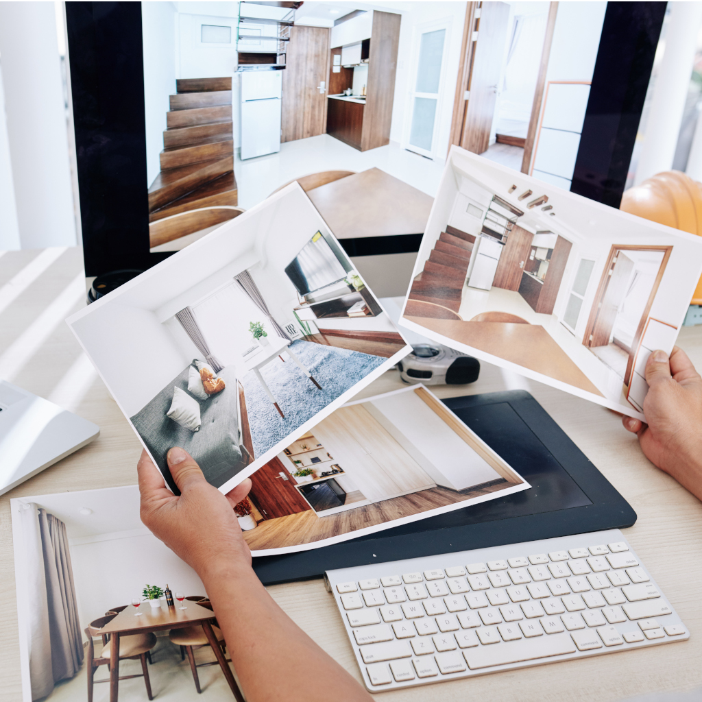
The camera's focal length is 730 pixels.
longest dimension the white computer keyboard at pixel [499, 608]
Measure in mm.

Approx. 267 mm.

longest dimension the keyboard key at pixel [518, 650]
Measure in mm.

Approx. 85 mm.

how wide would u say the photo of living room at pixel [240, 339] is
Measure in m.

Approx. 0.27 m.

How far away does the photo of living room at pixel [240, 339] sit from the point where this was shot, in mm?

Approx. 724 mm.

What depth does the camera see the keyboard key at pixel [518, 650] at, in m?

Approx. 0.58 m.

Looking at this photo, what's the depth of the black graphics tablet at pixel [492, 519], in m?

Approx. 0.70 m.

